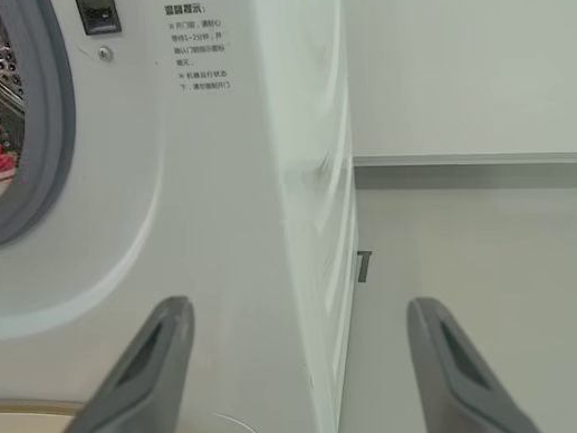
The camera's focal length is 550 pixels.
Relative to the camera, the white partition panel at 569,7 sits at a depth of 30.9 in.
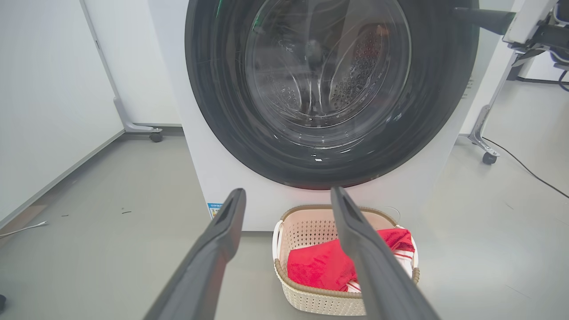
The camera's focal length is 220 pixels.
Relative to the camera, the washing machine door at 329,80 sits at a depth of 17.0 in.
